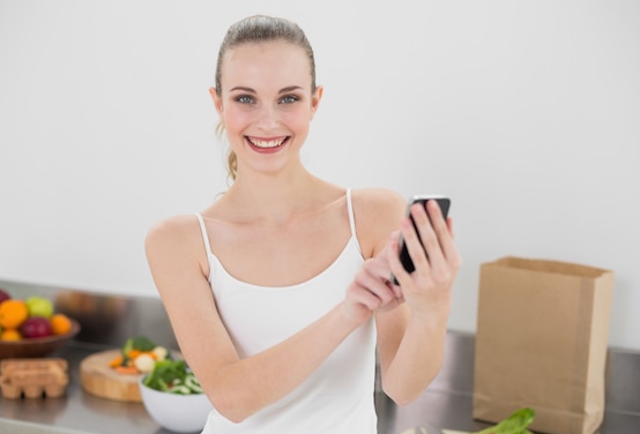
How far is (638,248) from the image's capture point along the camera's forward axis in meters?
1.75

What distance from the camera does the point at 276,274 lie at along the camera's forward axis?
49.5 inches

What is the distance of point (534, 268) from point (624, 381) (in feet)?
0.98

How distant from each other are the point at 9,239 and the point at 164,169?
567 mm

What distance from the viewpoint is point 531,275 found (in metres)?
1.65

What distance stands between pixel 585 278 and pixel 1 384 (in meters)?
1.30

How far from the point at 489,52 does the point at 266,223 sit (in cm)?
77

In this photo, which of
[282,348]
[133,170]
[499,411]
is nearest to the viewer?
[282,348]

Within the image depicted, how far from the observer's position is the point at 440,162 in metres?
1.88

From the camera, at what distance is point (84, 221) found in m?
2.27

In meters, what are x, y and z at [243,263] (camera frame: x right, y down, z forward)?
(-0.12, 0.07, 1.27)

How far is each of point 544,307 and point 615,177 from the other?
1.10 ft

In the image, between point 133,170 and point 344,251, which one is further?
point 133,170

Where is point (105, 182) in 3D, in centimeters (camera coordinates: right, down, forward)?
(-58, -9, 223)

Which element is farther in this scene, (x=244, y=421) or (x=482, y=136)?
(x=482, y=136)

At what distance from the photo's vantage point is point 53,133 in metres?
2.27

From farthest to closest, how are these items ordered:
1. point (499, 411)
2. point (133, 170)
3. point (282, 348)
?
point (133, 170) → point (499, 411) → point (282, 348)

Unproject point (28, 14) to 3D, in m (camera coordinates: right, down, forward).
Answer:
(-0.81, -0.56, 2.28)

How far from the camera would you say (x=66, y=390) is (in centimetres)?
195

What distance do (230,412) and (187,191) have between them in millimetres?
1054

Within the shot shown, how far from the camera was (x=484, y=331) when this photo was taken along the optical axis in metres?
1.71

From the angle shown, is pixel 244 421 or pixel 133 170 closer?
pixel 244 421

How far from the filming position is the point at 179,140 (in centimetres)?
214
